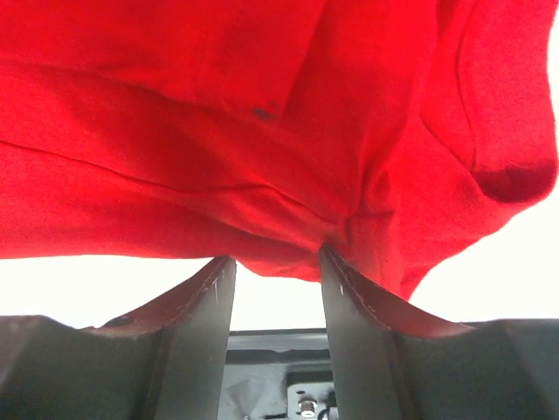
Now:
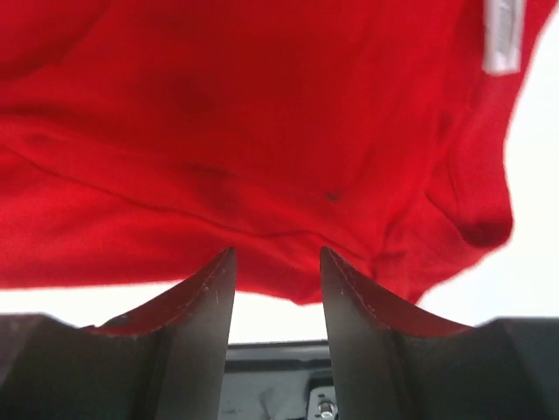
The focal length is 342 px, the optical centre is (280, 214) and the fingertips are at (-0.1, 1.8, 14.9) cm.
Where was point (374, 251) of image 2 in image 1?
[348, 208]
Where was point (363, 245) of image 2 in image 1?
[334, 201]
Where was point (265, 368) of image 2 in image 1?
[234, 361]
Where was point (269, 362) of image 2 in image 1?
[238, 354]
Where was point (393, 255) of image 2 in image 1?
[375, 214]
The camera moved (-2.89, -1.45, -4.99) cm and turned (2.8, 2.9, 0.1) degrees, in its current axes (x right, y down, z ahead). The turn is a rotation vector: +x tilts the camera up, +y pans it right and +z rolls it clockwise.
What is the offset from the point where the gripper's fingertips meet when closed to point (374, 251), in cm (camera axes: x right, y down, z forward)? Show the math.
In image 1: (348, 208)
Lens distortion: small
Without the rotation = (348, 208) rotated by (-2.8, -2.9, -0.1) degrees = (330, 225)
Disparity in x = 330 - 374 = -44 px
Pixels from centre = 330 - 280 = 50 px
Depth = (focal length * move right - pixels from centre * move ahead) / disparity = (342 * (-2.89) - 50 * (-4.99)) / (-44) = (-988.38 - (-249.5)) / (-44) = -738.88 / (-44) = 16.8 cm
Right of the camera = (x - centre x) * depth / focal length = (374 - 280) * 16.8 / 342 = 4.6 cm
Down from the camera = (y - centre y) * depth / focal length = (251 - 214) * 16.8 / 342 = 1.8 cm
From the fingertips = (right, down, depth) - fingertips = (4.6, 1.8, 16.8) - (-0.1, 1.8, 14.9) = (4.7, 0.0, 1.9) cm
Between the fingers? maybe
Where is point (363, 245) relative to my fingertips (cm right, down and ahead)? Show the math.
In image 1: (334, 201)
Lens distortion: small
Without the rotation = (334, 201) rotated by (-2.8, -2.9, -0.1) degrees = (316, 218)
Disparity in x = 316 - 363 = -47 px
Pixels from centre = 316 - 280 = 36 px
Depth = (focal length * move right - pixels from centre * move ahead) / disparity = (342 * (-2.89) - 36 * (-4.99)) / (-47) = (-988.38 - (-179.64)) / (-47) = -808.74 / (-47) = 17.2 cm
Right of the camera = (x - centre x) * depth / focal length = (363 - 280) * 17.2 / 342 = 4.2 cm
Down from the camera = (y - centre y) * depth / focal length = (245 - 214) * 17.2 / 342 = 1.6 cm
From the fingertips = (right, down, depth) - fingertips = (4.2, 1.6, 17.2) - (-0.1, 1.8, 14.9) = (4.3, -0.2, 2.3) cm
Between the fingers? no
